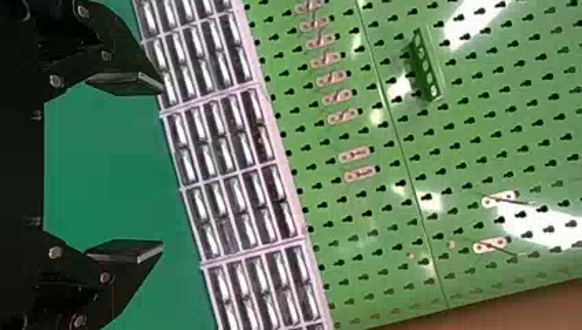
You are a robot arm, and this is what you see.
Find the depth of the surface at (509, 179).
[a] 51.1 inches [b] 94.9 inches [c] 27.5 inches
c
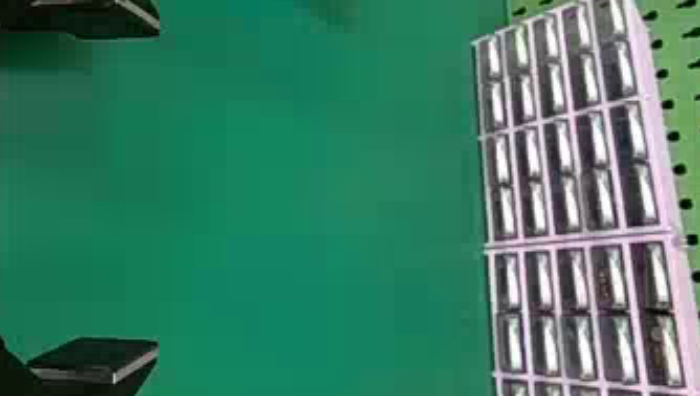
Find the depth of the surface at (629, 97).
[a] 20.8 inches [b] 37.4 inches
a
